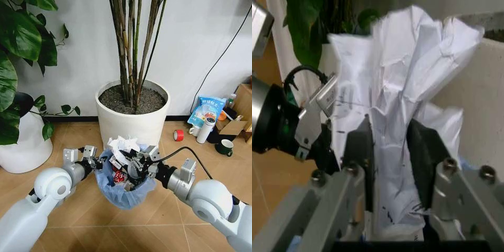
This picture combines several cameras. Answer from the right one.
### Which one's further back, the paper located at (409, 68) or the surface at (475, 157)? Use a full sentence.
Comparing the surface at (475, 157) and the paper located at (409, 68), the more distant object is the surface at (475, 157).

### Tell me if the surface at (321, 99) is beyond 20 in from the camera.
No

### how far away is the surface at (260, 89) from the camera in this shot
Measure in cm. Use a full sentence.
From where the picture was taken, the surface at (260, 89) is about 20.0 cm away.

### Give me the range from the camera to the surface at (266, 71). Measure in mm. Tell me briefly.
The surface at (266, 71) is at a depth of 1087 mm.

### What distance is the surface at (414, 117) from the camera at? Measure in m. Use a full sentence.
Seen from the camera, the surface at (414, 117) lies at a depth of 0.123 m.

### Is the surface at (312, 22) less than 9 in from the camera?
No

